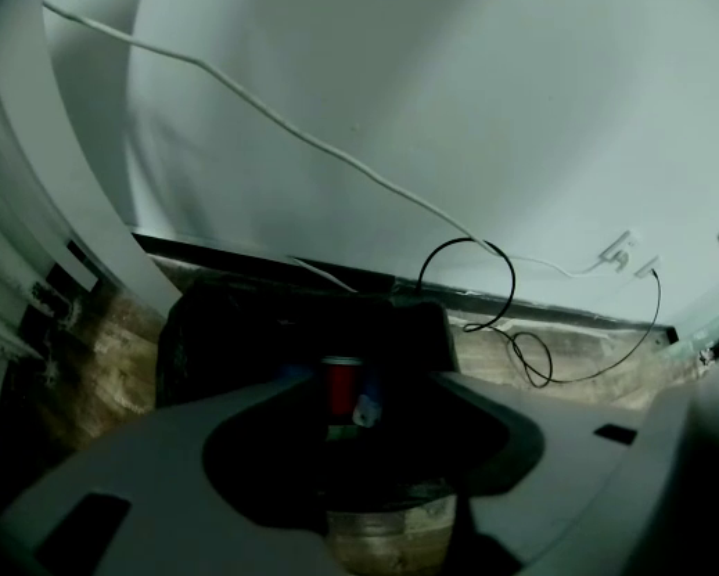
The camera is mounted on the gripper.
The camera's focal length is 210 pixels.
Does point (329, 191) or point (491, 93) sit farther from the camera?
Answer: point (329, 191)
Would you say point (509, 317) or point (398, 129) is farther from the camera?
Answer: point (509, 317)
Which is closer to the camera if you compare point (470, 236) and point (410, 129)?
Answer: point (410, 129)
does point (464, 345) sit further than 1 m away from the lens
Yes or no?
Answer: no
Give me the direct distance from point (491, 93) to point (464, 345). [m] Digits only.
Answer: 0.535
